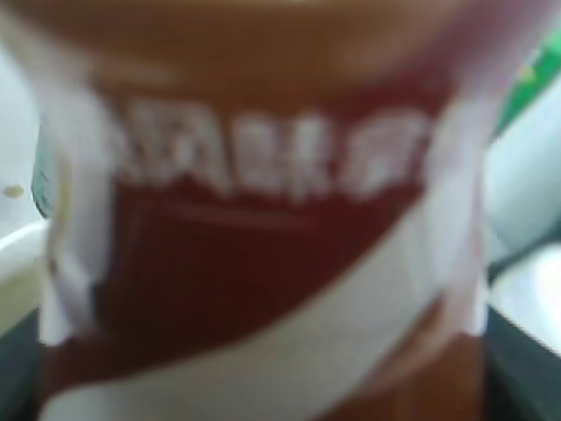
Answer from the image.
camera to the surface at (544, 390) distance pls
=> Approx. 7.5cm.
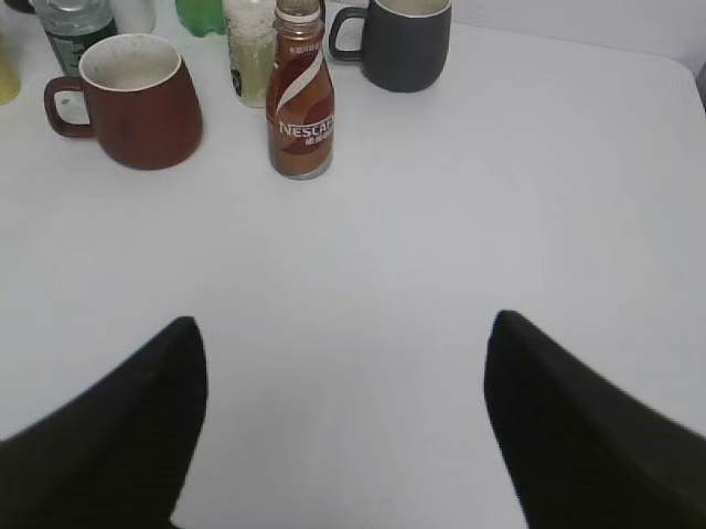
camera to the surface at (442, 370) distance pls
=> Approx. 36.2cm.
